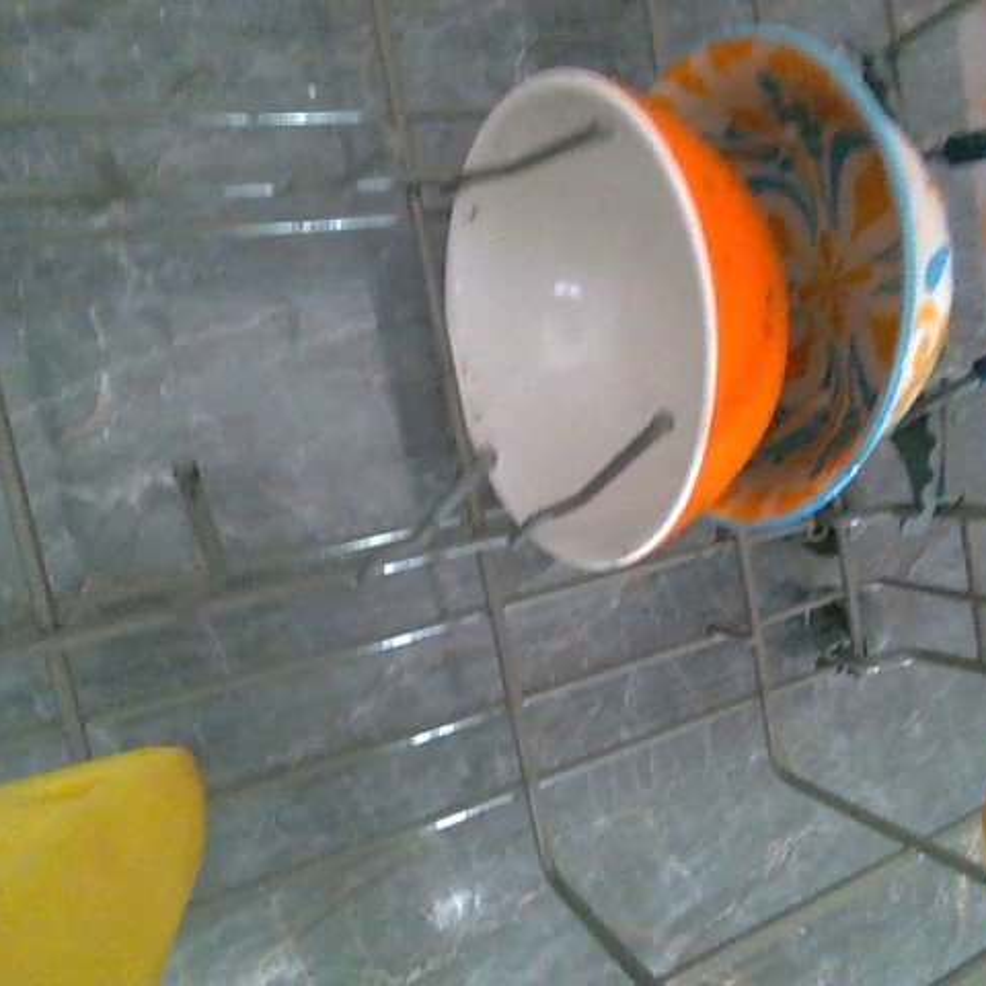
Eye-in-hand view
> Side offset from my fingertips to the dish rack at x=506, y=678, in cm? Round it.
3 left
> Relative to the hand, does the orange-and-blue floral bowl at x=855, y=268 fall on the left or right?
right
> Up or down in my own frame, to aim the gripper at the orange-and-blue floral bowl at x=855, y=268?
up
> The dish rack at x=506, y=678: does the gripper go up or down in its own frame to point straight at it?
down
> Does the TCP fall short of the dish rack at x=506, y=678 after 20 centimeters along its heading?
No
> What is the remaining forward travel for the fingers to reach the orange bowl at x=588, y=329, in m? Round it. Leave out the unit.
0.16
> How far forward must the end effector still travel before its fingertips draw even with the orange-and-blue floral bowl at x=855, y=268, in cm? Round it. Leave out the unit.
16
